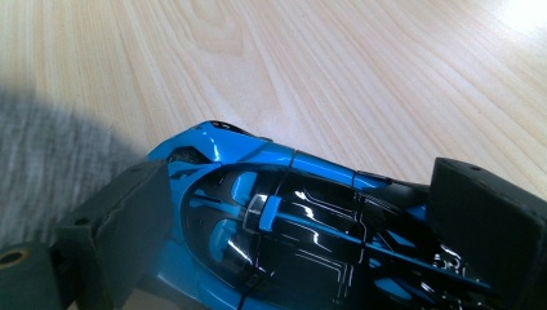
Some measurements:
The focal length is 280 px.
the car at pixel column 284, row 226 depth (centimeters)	8.4
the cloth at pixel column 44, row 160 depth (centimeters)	13.3
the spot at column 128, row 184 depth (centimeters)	7.0
